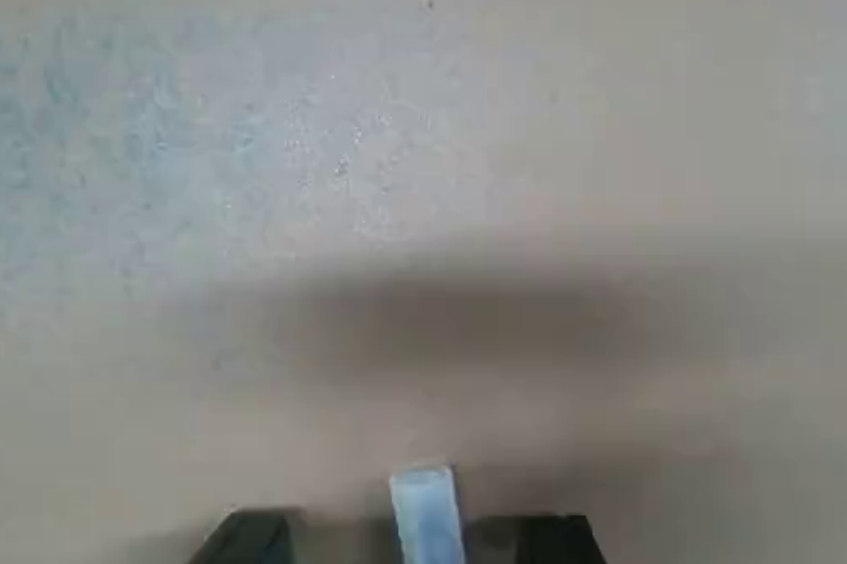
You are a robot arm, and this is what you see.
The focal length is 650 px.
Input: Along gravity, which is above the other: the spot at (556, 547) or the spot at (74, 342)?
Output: It's the spot at (556, 547).
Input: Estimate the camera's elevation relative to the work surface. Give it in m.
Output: The camera is at 0.155 meters.
